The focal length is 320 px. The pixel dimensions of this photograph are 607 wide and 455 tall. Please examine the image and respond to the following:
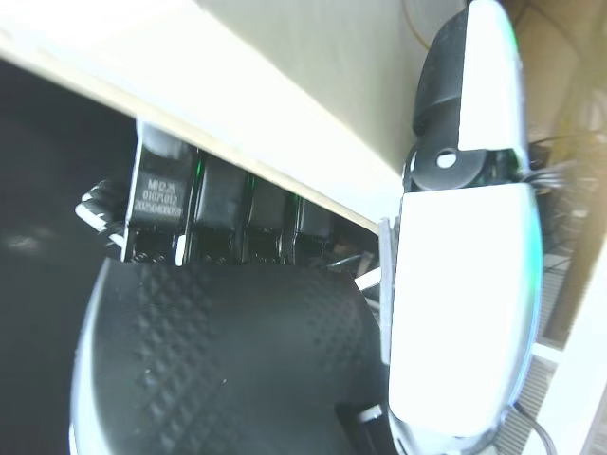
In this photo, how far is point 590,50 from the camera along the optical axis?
548mm

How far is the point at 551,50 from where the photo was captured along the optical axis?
56.2cm

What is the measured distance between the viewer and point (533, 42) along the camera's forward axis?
0.578 metres

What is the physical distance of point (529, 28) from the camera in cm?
58.7

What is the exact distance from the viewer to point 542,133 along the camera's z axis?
0.545 m

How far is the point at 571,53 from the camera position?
0.547 m

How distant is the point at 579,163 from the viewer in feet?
1.866
